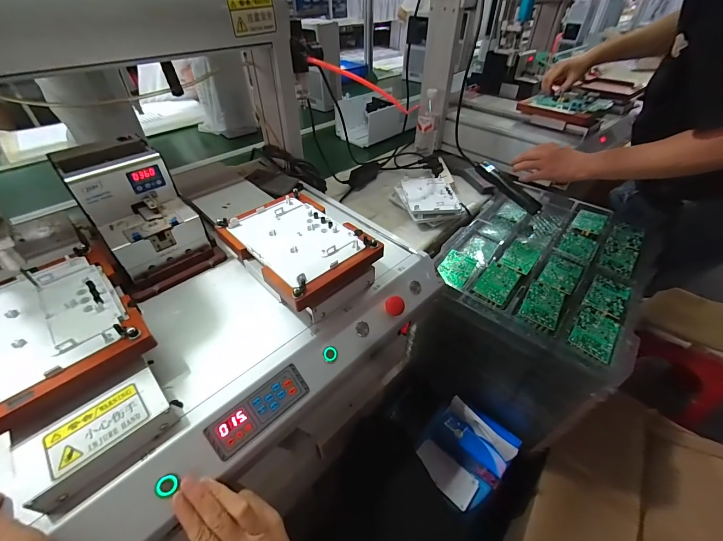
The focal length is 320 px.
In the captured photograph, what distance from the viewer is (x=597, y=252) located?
2.204ft

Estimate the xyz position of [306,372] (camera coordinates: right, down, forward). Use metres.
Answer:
(-0.071, 0.130, 0.407)

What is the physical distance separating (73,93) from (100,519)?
1.132 metres

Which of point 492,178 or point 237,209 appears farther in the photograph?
point 492,178

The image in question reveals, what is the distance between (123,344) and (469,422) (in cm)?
62.8

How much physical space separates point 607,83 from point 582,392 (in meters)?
1.066

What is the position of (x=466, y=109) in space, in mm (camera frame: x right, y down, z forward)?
(350, -541, 1069)

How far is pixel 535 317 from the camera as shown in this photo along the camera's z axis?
555mm

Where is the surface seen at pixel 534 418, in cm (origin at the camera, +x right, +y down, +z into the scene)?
(34.5, 29.5, 63.4)

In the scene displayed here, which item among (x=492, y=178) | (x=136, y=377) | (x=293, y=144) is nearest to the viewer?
(x=136, y=377)

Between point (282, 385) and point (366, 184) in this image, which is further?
point (366, 184)

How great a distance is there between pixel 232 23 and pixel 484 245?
24.57 inches

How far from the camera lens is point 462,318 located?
631mm

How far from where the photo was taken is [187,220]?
0.480 metres

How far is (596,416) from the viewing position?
0.797 m

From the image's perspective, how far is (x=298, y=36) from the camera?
0.602 metres

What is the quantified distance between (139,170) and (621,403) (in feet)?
3.835

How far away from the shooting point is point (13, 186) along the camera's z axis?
1.207 meters

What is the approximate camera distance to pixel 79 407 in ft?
1.065

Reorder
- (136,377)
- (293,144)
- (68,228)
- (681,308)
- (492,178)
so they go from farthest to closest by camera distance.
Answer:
1. (681,308)
2. (492,178)
3. (293,144)
4. (68,228)
5. (136,377)

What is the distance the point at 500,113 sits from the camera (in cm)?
100.1

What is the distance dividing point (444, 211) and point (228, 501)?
27.46 inches

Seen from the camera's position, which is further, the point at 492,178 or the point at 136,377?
the point at 492,178
